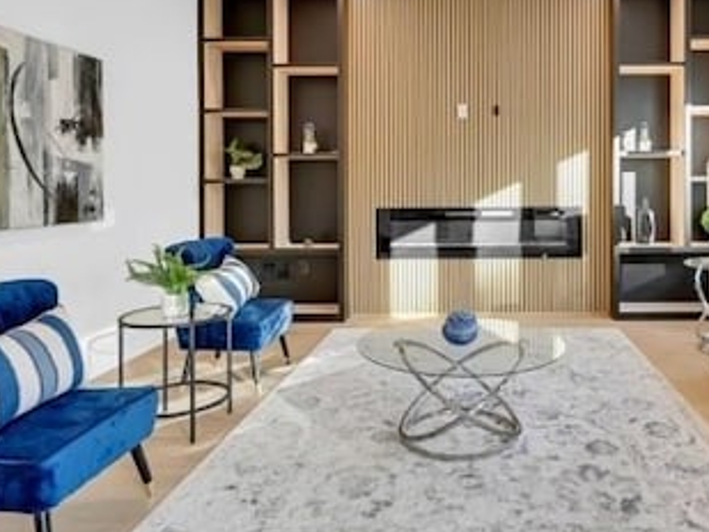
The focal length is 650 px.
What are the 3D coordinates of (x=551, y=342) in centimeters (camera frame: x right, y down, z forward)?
(98, 38, 313)

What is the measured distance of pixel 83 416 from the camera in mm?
2560

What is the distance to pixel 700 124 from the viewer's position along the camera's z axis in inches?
208

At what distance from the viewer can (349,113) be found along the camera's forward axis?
5.74 m

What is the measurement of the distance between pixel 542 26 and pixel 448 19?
0.84 meters

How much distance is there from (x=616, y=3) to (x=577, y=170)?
1487 mm

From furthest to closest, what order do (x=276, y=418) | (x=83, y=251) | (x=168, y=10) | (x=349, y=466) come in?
1. (x=168, y=10)
2. (x=83, y=251)
3. (x=276, y=418)
4. (x=349, y=466)

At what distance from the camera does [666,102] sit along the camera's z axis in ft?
17.6

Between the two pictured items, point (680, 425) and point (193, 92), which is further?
point (193, 92)

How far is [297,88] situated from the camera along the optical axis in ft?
19.7

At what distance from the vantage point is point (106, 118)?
4473mm

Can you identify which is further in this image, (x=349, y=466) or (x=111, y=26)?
(x=111, y=26)

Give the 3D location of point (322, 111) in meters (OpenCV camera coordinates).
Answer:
(-0.26, -1.44, 5.99)

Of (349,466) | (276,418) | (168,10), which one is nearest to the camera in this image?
(349,466)

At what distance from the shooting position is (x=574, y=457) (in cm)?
278

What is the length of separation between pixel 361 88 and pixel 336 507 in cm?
400

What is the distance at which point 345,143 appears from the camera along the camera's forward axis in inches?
224

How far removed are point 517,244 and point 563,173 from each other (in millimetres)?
758

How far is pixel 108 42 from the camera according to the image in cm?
445

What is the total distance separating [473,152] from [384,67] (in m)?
1.10

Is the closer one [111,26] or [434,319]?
[111,26]

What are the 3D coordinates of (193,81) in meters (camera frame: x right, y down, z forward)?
(-1.28, -1.56, 5.57)

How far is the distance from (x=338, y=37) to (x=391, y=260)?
2000mm
